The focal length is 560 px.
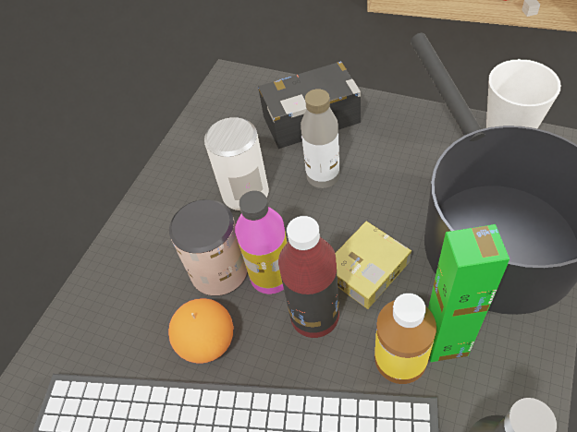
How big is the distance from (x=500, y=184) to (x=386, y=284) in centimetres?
22.4

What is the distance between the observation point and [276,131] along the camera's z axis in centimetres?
81.2

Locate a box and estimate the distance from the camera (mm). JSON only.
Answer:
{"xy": [291, 101], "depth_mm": 808}

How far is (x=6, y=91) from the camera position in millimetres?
2294

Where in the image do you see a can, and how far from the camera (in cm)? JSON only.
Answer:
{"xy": [208, 246], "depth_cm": 62.2}

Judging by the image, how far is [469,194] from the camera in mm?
756

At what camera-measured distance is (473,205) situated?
0.745 m

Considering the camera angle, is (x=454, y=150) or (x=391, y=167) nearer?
(x=454, y=150)

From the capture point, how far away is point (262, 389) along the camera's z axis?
62.1cm

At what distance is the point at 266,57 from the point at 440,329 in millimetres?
1885

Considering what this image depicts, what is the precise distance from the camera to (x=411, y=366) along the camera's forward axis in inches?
22.80

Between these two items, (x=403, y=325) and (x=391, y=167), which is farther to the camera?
(x=391, y=167)

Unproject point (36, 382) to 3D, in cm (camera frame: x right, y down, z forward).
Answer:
(-29.2, 19.4, 66.8)

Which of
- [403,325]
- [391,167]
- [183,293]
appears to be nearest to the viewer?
[403,325]

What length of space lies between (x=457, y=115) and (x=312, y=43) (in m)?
1.708

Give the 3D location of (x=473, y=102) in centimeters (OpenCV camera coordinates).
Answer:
(67.5, -41.6, 201.7)

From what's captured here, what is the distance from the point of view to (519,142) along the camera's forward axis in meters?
0.689

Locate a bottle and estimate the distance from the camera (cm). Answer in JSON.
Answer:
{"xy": [404, 339], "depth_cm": 54.3}

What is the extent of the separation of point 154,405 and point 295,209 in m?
0.308

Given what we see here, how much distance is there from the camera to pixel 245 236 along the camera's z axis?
614 mm
